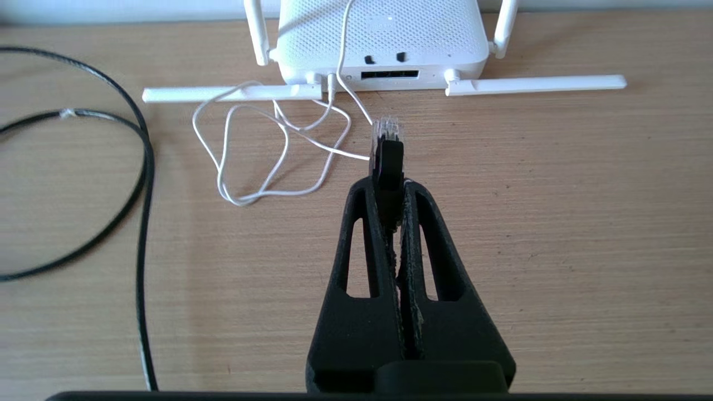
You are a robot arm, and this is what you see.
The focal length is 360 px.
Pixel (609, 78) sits 13 inches from the camera.
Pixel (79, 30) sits 16 inches from the camera.
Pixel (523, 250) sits 11 inches from the camera.
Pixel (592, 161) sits 13 inches from the camera.
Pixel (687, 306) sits 10 inches from the camera.
